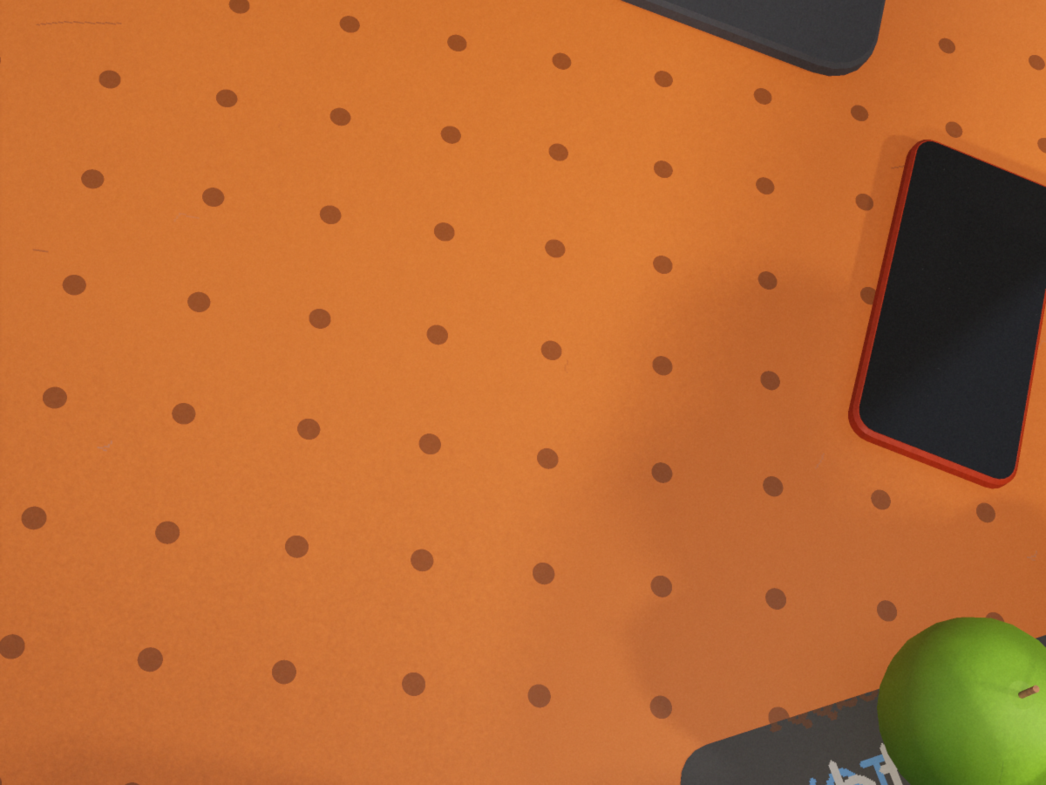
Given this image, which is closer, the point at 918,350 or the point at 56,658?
the point at 56,658

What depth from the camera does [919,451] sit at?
26.05 inches

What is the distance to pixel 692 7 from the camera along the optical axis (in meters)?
0.722

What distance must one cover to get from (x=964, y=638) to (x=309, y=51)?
0.359 metres

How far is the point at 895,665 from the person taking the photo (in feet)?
1.937

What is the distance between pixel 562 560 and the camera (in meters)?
0.614

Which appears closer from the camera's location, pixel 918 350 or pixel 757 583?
pixel 757 583

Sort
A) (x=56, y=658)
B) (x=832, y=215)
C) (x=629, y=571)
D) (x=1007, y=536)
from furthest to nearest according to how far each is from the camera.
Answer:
(x=832, y=215) → (x=1007, y=536) → (x=629, y=571) → (x=56, y=658)

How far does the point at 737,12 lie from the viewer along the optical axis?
72.7 cm

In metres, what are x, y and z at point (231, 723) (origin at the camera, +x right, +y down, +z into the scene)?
(-0.103, 0.117, 0.561)

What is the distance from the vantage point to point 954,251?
705mm

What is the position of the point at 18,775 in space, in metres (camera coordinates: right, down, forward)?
(-0.171, 0.130, 0.538)

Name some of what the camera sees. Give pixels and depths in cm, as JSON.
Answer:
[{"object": "phone", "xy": [955, 317], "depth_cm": 69.2}]

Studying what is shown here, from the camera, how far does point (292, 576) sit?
0.587 meters

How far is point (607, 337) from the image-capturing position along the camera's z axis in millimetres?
657

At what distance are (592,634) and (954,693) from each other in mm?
134

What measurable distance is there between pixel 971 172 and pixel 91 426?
405 millimetres

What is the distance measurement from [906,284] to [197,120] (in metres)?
0.310
